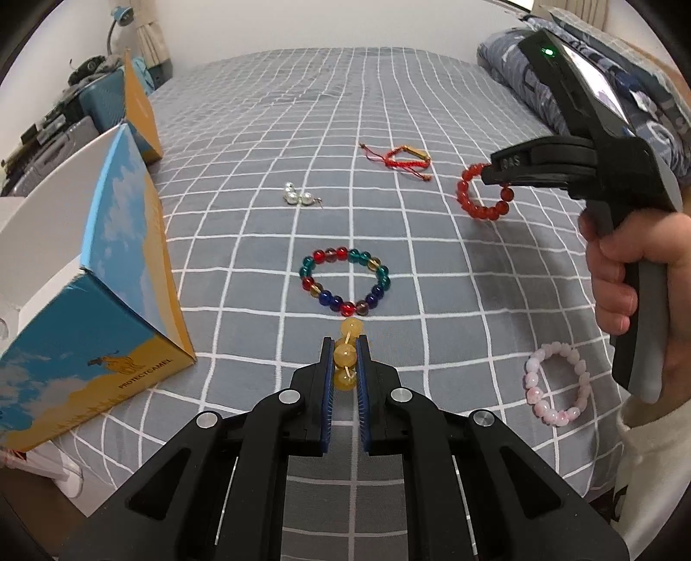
Q1. Compute the depth of the spot at pixel [323, 235] in camera coordinates.
A1. In camera coordinates, the spot at pixel [323, 235] has a depth of 8.9in.

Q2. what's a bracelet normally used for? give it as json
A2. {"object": "bracelet", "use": "worn around the wrist as jewellery"}

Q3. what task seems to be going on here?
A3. someone seems to be using hand-held grippers to pick up beaded bracelets from a bed.

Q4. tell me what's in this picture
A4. a grey bed sheet with white grid lines has beaded bracelets and other small jewellery on it, with a blue and yellow box on the left and a hand holding a black gripper on the right.

Q5. Determine whether the checked bedsheet near [389, 108] is positioned at a distance of less than 32in from the camera.
A5. yes

Q6. the depth at the spot at pixel [308, 488]?
A6. The range from the camera to the spot at pixel [308, 488] is 4.6in.

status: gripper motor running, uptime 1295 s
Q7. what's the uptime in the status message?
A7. 1295 s

